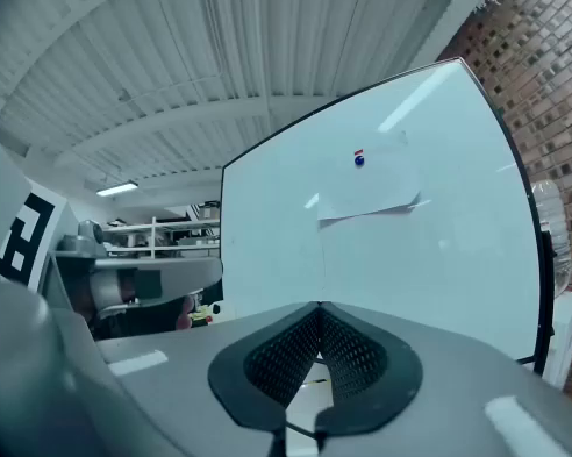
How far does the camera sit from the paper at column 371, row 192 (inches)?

Close to 17 in.

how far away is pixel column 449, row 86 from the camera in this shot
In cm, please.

Approximately 27 cm.

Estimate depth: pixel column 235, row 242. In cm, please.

I'd estimate 78 cm.

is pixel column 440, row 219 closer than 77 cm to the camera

yes

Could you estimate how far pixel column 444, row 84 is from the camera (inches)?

The depth is 11 in.

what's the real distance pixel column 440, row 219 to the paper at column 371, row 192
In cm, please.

About 19 cm, straight-line.

